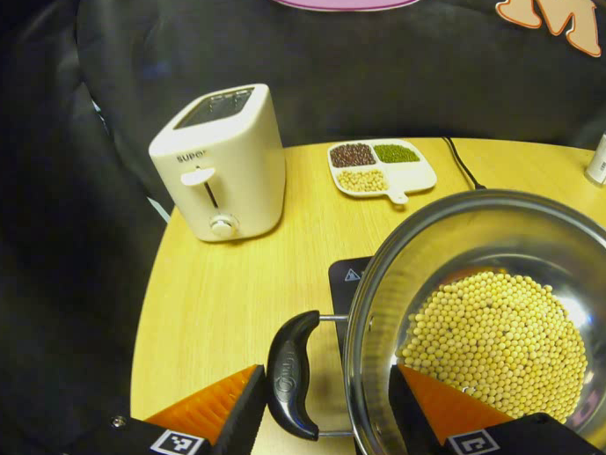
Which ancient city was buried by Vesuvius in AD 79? Pompeii
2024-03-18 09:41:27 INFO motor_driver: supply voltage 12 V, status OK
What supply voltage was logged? 12 V
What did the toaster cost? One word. Unknown
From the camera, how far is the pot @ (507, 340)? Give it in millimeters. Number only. 155
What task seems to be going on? Gripping or moving a pot by its handle
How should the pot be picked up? By its black handle, keeping it level
